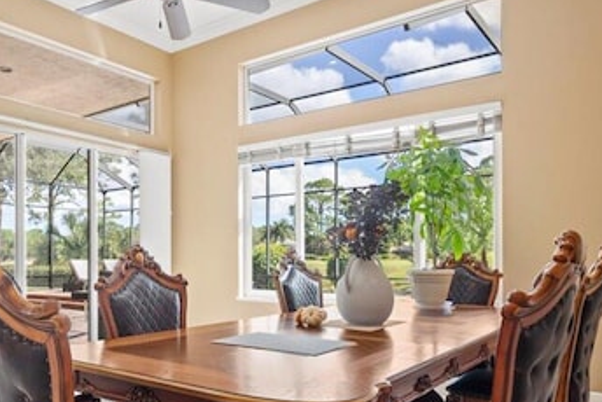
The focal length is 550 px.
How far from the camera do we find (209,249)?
19.7 ft

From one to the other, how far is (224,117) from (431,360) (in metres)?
4.75

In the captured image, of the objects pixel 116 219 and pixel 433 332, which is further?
pixel 116 219

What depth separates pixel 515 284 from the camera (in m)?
4.31

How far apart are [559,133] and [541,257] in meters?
0.88

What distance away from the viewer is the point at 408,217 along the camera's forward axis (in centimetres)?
432

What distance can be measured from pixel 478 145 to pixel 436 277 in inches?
71.4

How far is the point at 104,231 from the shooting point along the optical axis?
5.62m

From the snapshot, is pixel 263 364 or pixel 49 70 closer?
pixel 263 364

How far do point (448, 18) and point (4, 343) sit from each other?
471cm

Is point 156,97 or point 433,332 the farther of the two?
point 156,97

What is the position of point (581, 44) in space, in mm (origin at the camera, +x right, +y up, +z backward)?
(1872, 1037, -4288)

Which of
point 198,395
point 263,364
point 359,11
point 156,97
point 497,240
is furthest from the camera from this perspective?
point 156,97

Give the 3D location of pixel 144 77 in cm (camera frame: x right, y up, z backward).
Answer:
(-179, 139, -620)

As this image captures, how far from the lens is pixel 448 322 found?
104 inches

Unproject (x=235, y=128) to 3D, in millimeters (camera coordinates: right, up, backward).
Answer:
(-726, 762, -5939)

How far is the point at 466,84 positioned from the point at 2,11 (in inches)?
156

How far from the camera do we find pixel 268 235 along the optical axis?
5.80 meters

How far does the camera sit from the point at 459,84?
188 inches

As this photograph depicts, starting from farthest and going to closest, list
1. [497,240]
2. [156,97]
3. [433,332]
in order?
[156,97] → [497,240] → [433,332]

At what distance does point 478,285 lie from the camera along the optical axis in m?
3.81

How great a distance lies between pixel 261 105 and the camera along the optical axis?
595 centimetres

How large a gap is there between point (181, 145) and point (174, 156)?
151 mm
